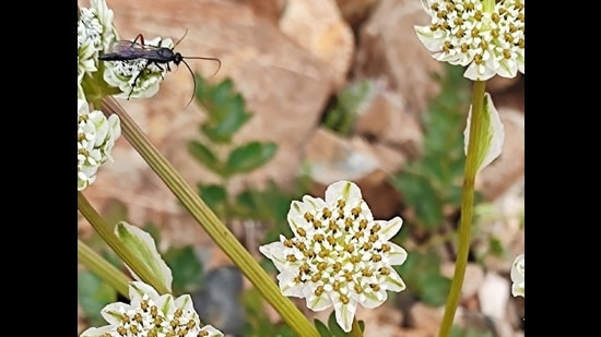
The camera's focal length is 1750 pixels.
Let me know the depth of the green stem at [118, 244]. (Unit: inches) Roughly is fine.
8 in

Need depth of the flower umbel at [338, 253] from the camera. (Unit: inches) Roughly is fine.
8 in

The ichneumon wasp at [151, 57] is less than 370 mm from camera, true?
Yes

